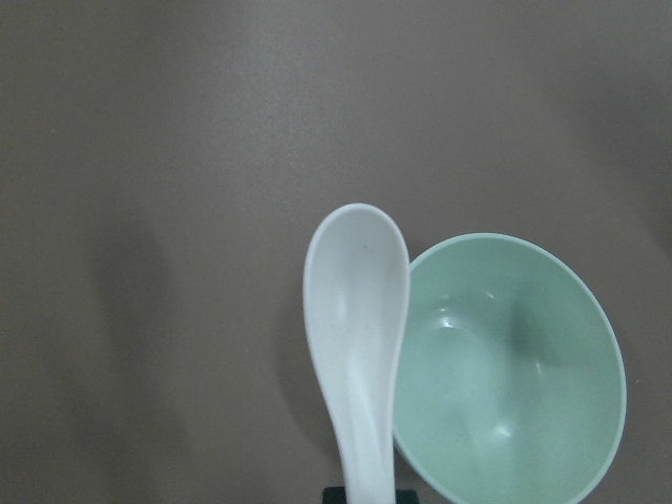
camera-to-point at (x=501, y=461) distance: 259 mm
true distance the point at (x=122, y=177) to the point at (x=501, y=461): 255 mm
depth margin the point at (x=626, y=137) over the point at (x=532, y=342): 105 mm
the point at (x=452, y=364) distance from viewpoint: 278 mm
